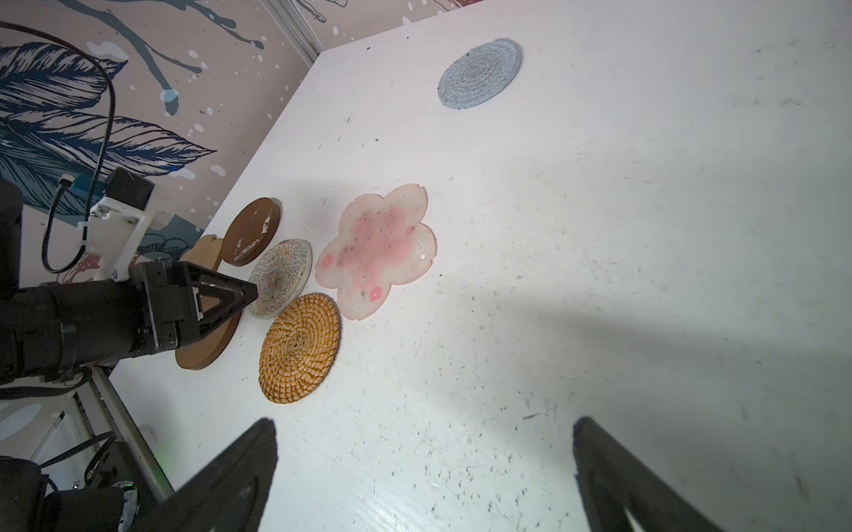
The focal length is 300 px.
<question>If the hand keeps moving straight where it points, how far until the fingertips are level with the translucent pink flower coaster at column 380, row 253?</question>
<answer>That'd be 23.0 centimeters.</answer>
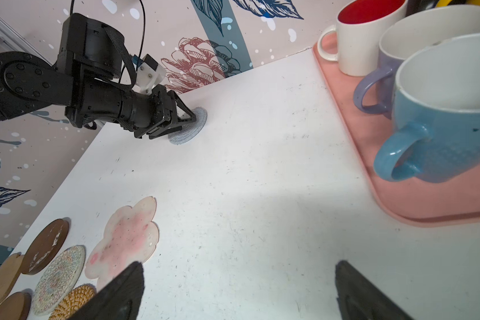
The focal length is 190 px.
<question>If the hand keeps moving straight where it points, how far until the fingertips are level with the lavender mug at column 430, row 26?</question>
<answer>That'd be 18.9 centimeters.</answer>
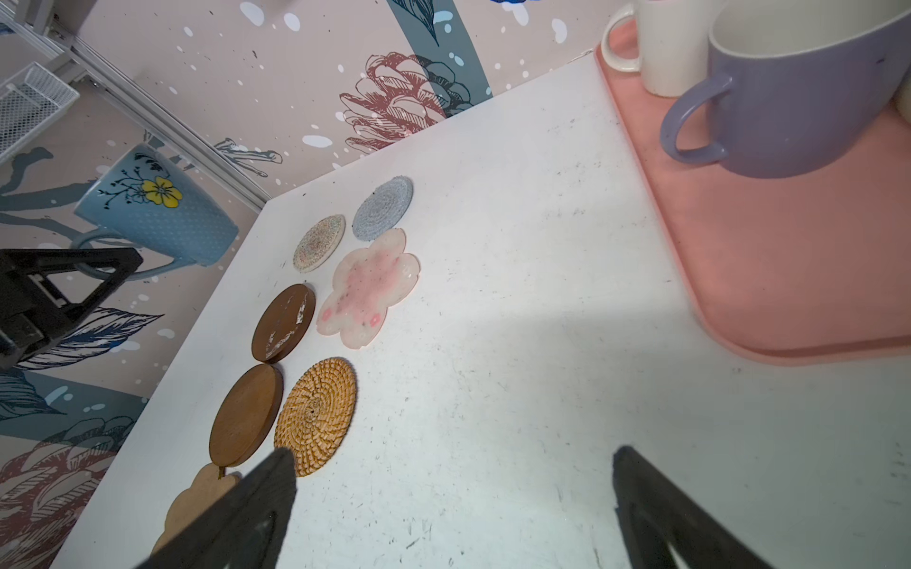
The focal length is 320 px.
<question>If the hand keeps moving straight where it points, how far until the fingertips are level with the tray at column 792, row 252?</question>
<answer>That'd be 11.2 centimeters.</answer>
